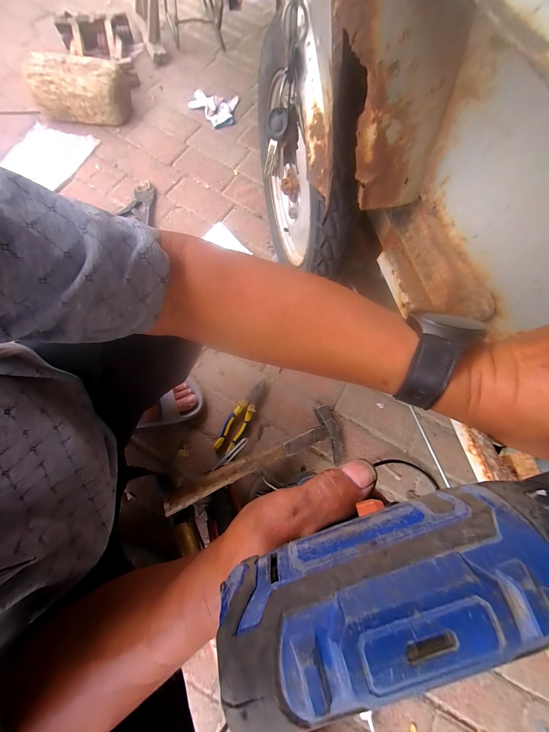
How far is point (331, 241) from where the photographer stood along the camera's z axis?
1.308ft

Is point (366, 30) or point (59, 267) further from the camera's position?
point (366, 30)

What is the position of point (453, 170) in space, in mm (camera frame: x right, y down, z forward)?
(187, -205, 261)

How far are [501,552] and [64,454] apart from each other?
0.298 m

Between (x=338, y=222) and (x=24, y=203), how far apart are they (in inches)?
14.45

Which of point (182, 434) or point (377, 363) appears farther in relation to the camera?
point (182, 434)

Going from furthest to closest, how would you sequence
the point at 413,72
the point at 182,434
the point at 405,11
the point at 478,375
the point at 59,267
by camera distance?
the point at 182,434, the point at 413,72, the point at 405,11, the point at 478,375, the point at 59,267

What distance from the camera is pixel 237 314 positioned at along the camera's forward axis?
0.186 m

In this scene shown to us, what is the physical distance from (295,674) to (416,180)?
41.8cm

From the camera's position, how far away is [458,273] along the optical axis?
295 millimetres

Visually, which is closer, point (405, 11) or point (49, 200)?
point (49, 200)

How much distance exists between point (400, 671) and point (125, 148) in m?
1.220

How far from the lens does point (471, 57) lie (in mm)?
224

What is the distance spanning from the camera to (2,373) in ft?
0.556

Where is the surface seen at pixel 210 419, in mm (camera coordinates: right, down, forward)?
(-157, 129, 619)

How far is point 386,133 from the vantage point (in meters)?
0.248

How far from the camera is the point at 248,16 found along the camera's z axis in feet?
3.210

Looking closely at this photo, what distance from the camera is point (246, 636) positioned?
8.6cm

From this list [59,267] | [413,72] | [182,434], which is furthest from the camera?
[182,434]

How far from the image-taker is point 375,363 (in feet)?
0.577

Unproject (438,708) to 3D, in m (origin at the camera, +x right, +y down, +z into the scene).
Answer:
(0.317, 0.663, 0.510)

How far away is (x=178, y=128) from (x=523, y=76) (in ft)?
3.392

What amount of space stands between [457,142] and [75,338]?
39.2 cm
